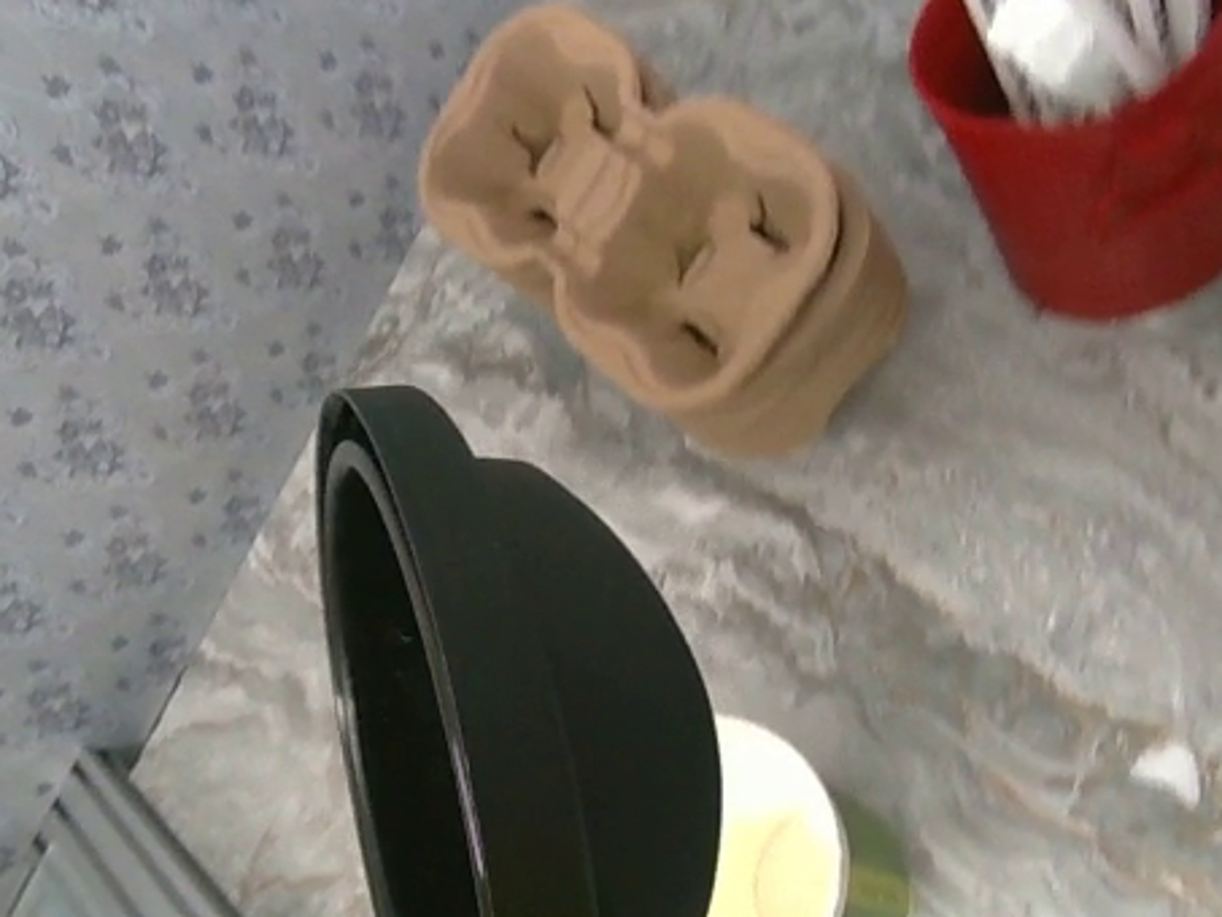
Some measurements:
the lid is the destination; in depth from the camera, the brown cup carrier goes closer
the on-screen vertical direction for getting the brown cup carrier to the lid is down
